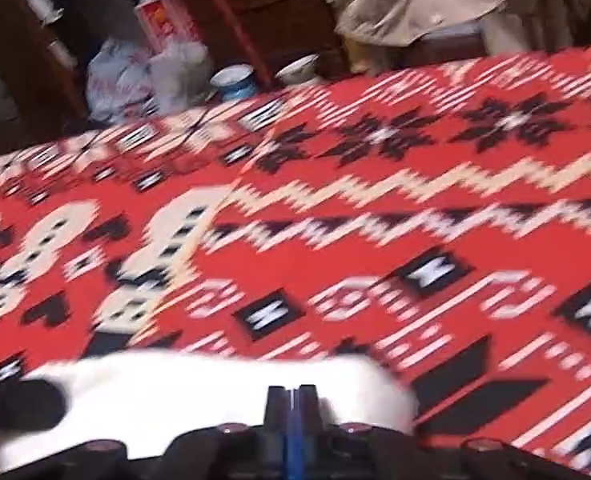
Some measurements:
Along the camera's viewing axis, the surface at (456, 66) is 399 millimetres out.
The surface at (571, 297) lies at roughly 209 millimetres from the camera.
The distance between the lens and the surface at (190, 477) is 78 millimetres.
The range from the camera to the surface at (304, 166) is 360 millimetres.
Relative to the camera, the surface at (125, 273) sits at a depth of 334 millimetres.
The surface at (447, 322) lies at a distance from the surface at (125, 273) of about 192 millimetres.
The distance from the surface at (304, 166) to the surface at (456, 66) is 139 millimetres.
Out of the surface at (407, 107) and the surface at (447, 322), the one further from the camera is the surface at (407, 107).
